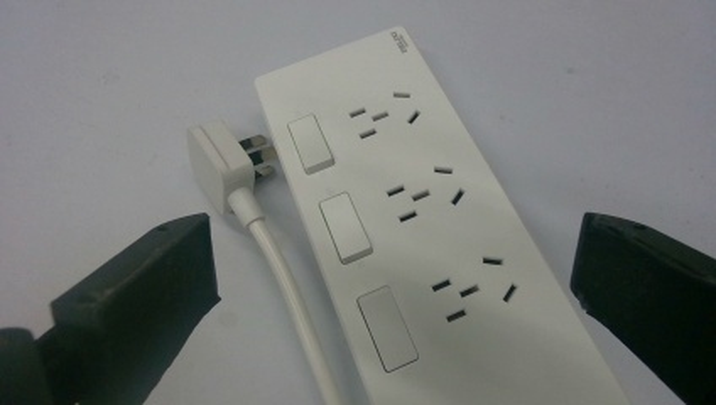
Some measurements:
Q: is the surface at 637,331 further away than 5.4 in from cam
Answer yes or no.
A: no
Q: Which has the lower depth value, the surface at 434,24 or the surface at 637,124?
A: The surface at 637,124 is the nearer one.
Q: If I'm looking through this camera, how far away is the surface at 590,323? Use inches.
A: I'd say 6.4 in.
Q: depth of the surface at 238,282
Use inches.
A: Approximately 6.9 in.
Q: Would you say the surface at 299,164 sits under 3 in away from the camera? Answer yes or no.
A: no
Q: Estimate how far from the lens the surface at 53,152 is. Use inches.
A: 8.1 in from the camera.
